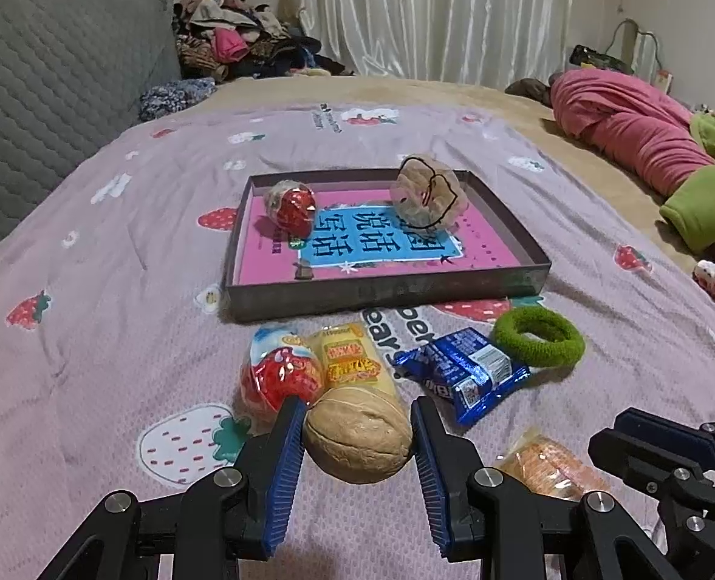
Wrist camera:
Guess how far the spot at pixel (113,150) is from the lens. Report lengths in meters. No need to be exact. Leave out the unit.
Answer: 0.64
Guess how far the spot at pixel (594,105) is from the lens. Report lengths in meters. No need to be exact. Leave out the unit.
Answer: 0.75
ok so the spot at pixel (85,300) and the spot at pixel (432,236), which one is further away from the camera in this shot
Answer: spot at pixel (432,236)
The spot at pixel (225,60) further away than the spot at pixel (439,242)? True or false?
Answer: true
